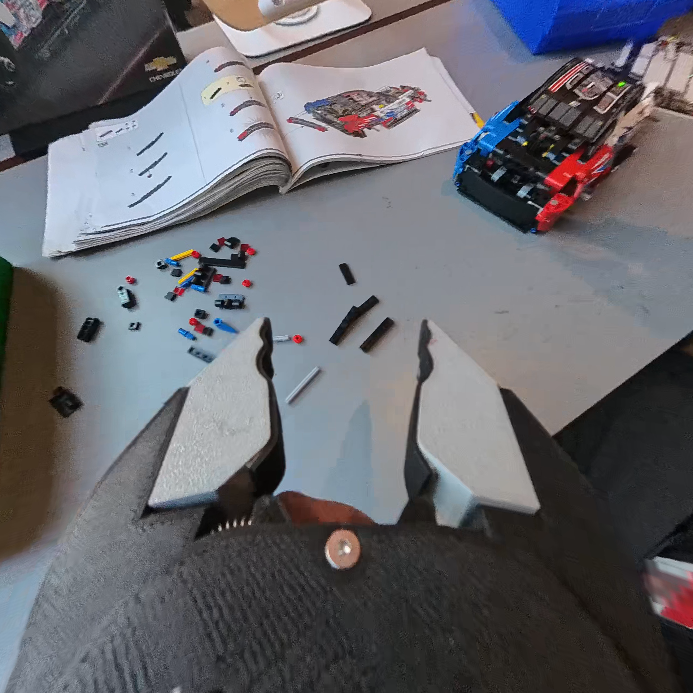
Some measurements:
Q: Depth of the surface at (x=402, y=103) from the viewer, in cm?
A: 38.3 centimetres
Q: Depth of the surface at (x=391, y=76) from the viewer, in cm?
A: 40.4 centimetres
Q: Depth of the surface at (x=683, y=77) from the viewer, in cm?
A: 38.4 centimetres
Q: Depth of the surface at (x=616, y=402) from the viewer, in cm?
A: 31.6 centimetres
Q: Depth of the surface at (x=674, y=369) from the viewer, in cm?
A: 33.1 centimetres
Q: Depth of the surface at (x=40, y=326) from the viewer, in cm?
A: 27.9 centimetres
